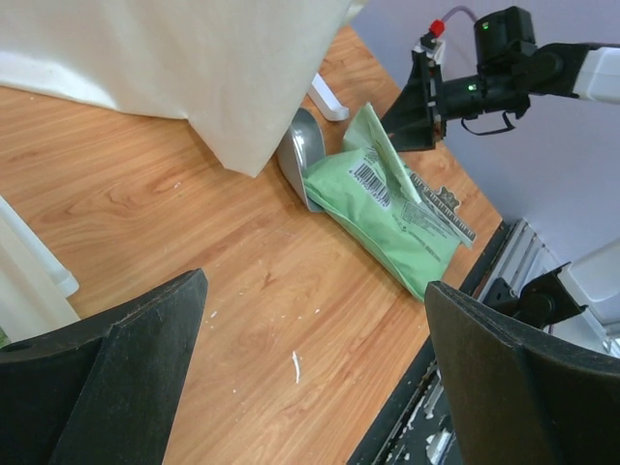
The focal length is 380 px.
> On which side, left or right, of the fingers is the white cloth bag @ (229, 67)?
Left, as far as I can tell.
> Along the direction of approach, how far does the green bag @ (356, 184) lie ahead of the tips? (in centimeters)
28.3 centimetres more.
> Find the left/right offset of the grey metal scoop relative to the tips of the gripper. (in centimeters)
Maybe 2.7 centimetres left.
> Checking alignment with the green bag @ (356, 184): does the arm go left or right?
Going by the photo, right.
> Distance the end effector must still advance to draw even with the white cloth bag @ (229, 67)? (in centimeters)
26.0 centimetres ahead.
